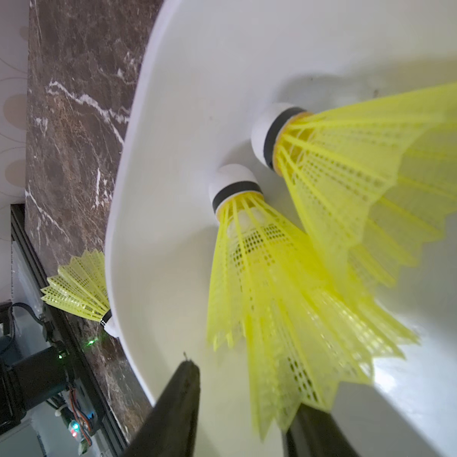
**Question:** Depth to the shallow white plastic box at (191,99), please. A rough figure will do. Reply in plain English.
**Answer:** Relative to the camera, the shallow white plastic box at (191,99) sits at a depth of 0.10 metres.

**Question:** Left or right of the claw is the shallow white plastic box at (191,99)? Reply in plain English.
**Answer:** To center on the shallow white plastic box at (191,99), the arm must translate left.

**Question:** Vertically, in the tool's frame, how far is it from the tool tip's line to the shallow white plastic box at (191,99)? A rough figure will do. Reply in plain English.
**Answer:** In the tool frame, the up-or-down offset from the tool line to the shallow white plastic box at (191,99) is 0.08 metres up.

